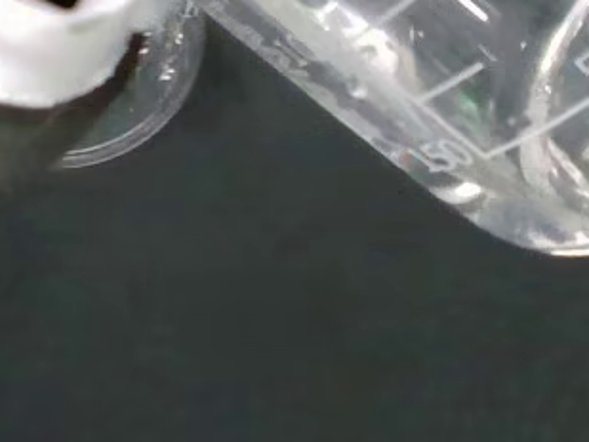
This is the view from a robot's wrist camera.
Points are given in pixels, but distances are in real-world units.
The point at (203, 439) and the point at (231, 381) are 0.5 inches apart.
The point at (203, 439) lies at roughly 9.0 inches from the camera.
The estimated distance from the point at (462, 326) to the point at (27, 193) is 3.7 inches.
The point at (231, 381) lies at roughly 9.1 inches from the camera.
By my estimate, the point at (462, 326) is 9.3 inches from the camera.
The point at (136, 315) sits 9.3 inches from the camera.
